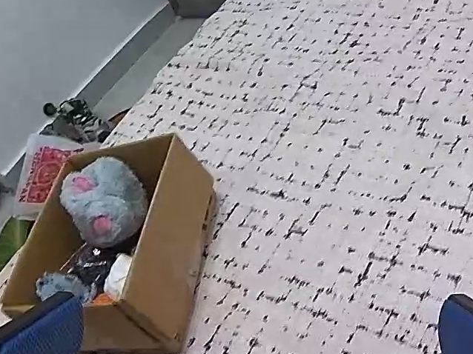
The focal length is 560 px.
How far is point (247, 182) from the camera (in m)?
0.59
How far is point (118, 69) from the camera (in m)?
1.83
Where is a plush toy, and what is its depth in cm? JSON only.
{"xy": [104, 198], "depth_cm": 50.9}
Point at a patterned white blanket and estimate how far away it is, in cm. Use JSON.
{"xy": [410, 127], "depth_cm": 54.5}
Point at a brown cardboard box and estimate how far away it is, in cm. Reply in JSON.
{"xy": [150, 321], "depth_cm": 43.3}
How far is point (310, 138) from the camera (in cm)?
59.4
